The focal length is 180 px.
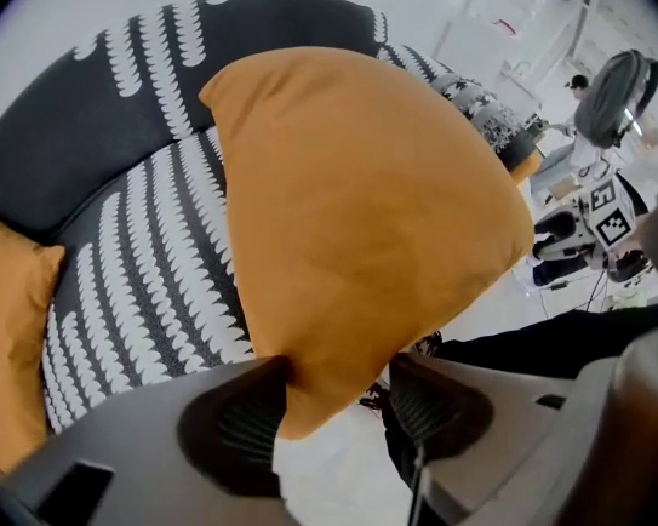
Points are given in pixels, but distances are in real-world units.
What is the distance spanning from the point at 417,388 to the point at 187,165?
0.467 meters

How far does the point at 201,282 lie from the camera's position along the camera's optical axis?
0.208 meters

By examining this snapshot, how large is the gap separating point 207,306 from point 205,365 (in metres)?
0.072

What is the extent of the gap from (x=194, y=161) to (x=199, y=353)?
0.349 m

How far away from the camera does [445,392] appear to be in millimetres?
61

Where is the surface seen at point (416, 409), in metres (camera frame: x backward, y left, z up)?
(-0.083, -0.051, -0.085)

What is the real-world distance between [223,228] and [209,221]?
0.102ft

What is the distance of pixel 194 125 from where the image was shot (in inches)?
11.57

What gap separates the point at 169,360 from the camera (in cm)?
16.4

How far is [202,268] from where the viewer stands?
0.216 metres

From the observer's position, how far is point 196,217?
0.799ft

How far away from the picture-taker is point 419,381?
8.1 centimetres

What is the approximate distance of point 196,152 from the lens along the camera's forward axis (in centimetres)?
29.8

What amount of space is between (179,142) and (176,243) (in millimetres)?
274

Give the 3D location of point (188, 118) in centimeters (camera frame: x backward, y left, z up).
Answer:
(-27.3, 30.1, 31.5)

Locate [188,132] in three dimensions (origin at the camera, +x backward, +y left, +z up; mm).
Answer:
(-296, 312, 294)

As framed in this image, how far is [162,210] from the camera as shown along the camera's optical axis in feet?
0.793

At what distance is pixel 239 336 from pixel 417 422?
18.9 centimetres
